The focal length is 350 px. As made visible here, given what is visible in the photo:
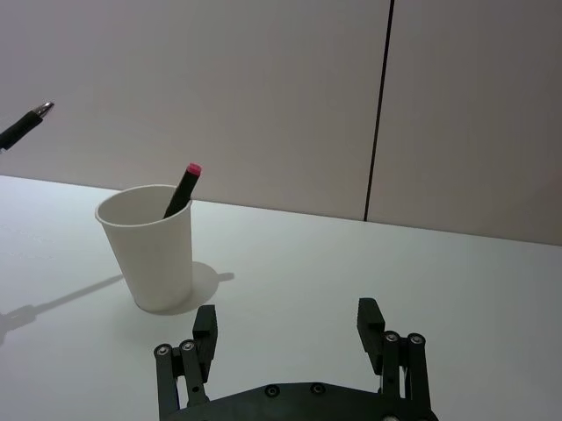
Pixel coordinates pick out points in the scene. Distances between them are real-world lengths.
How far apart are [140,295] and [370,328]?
262 millimetres

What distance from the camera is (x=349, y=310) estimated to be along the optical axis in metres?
0.35

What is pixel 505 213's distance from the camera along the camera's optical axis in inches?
17.41

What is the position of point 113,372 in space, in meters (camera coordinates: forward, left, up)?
(0.292, 0.141, -0.138)

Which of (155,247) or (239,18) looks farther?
(239,18)

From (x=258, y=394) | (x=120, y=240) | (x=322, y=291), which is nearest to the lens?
(x=258, y=394)

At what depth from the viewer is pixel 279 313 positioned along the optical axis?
34.9 centimetres

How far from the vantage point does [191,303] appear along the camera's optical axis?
0.36 metres

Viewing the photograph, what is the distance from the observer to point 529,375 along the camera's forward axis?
0.28 m

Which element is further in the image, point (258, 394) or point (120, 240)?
point (120, 240)

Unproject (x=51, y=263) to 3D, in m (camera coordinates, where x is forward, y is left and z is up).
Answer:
(0.424, 0.281, -0.065)

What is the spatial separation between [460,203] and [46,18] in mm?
631

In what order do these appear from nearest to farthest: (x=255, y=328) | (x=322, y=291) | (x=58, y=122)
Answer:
1. (x=255, y=328)
2. (x=322, y=291)
3. (x=58, y=122)

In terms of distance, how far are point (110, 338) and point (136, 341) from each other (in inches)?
1.05

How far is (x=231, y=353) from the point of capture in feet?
1.01

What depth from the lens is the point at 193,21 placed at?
44.1 cm

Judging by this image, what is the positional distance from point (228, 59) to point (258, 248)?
0.25 m

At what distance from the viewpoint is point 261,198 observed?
538 mm

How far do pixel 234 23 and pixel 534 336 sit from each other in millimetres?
470

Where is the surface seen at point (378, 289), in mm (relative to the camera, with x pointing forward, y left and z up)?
(378, -109, -87)

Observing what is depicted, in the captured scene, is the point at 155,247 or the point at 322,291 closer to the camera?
the point at 155,247

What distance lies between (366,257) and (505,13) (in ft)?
0.97

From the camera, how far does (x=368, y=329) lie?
145 mm
